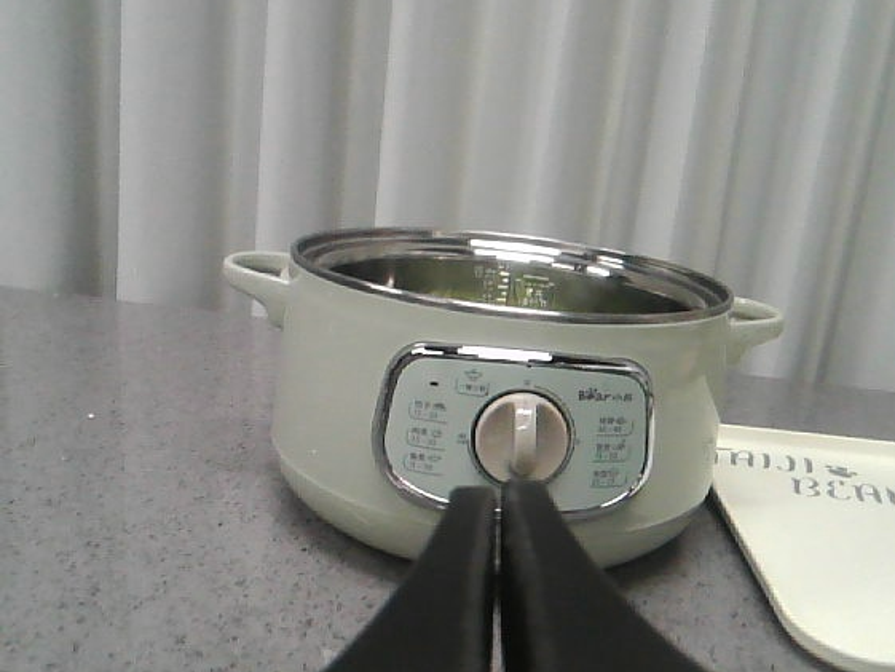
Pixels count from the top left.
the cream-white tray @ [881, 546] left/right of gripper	Right
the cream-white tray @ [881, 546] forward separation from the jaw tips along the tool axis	263 mm
